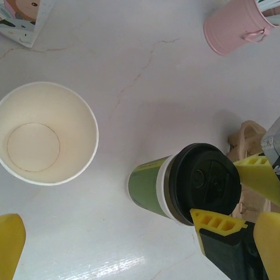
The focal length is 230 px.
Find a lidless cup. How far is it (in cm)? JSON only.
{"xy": [44, 133], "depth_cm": 28.9}
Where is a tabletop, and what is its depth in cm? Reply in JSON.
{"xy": [140, 69], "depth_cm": 38.7}
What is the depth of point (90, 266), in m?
0.297
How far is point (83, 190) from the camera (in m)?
0.308
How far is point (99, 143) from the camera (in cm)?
33.0
